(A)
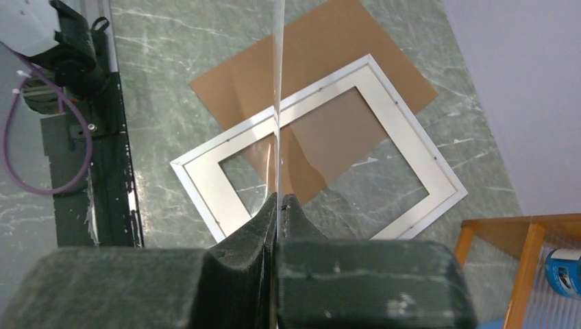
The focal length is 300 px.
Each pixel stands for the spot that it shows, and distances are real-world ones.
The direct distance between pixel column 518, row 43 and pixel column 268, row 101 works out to 18.8 inches.
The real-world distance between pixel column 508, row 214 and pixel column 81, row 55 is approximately 30.8 inches.
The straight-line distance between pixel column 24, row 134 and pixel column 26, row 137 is 0.2 inches.
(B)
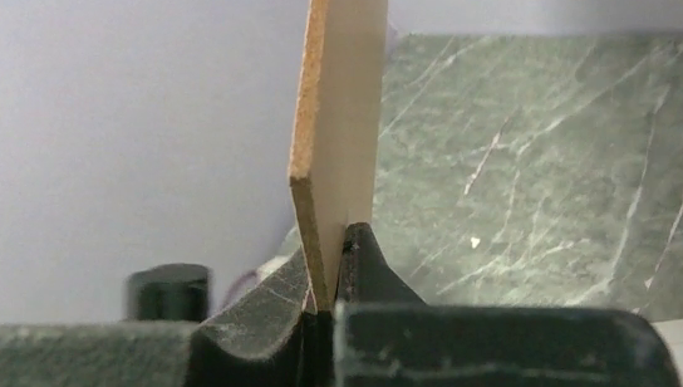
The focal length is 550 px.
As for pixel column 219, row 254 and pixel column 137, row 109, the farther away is pixel column 219, row 254.
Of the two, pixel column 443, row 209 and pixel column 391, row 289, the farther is pixel column 443, row 209.
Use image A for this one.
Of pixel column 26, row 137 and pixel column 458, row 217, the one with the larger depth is pixel column 458, row 217.
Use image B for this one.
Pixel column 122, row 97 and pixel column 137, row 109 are 0.9 inches apart.
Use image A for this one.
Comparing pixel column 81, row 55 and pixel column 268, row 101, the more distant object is pixel column 268, row 101.
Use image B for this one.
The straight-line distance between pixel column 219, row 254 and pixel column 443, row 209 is 13.7 inches.
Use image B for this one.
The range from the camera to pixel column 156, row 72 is 27.4 inches.
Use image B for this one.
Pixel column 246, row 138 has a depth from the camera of 30.9 inches.
